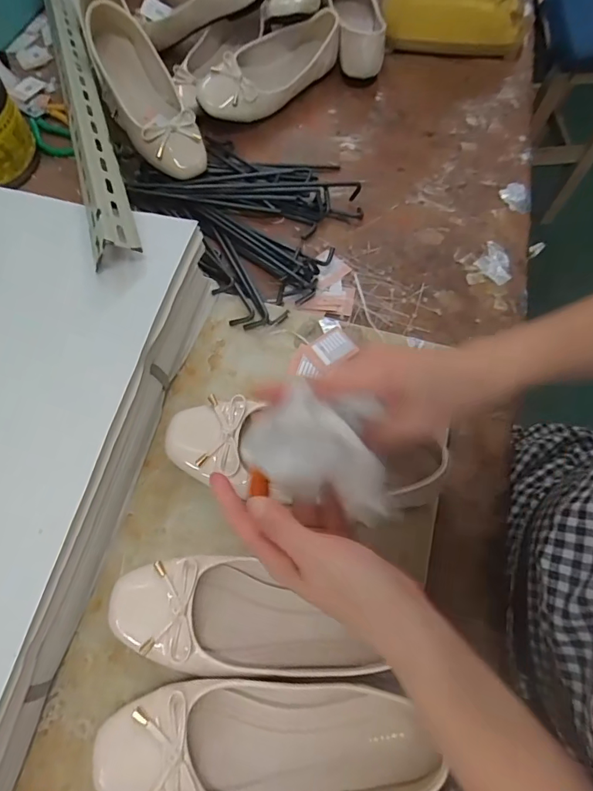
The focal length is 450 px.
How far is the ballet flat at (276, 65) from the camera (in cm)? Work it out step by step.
Endpoints: (198, 101), (339, 38)
True span ≈ 22.0 cm
Apparent span = sqrt((339 - 198)^2 + (101 - 38)^2) = 154 px
Depth = focal length * true span / apparent span = 450 * 22.0 / 154 = 64.3 cm
